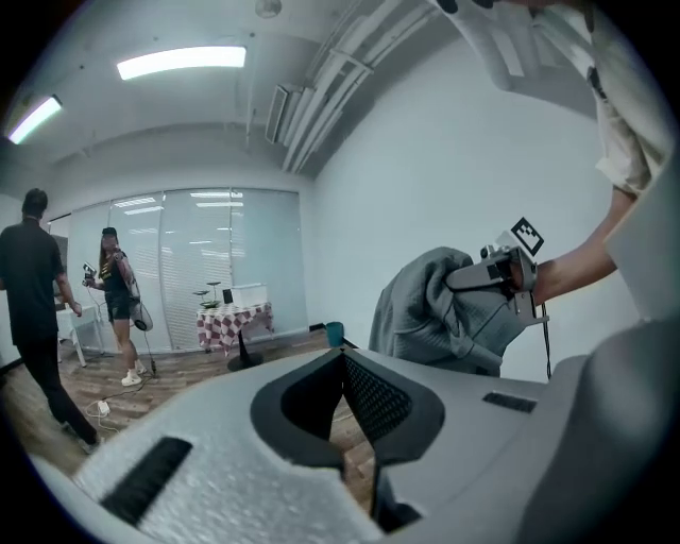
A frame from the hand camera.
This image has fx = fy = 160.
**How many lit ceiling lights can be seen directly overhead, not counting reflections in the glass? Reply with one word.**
Two

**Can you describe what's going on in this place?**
A fisheye view shows a plain room with pale walls, a wood-look floor and pipes running along the ceiling. On the right, an arm reaches in with a hand-held device that is gripping a grey piece of fabric. On the left, two people in dark clothes are on their feet, near a small table with a checked cloth in front of glass panels.

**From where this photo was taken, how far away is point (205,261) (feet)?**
Approximately 6.2 feet.

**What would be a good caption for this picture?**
A hand-held gripper lifts grey fabric in a bright room while two people stand in the background.

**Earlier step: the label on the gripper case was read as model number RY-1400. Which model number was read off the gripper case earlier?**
RY-1400

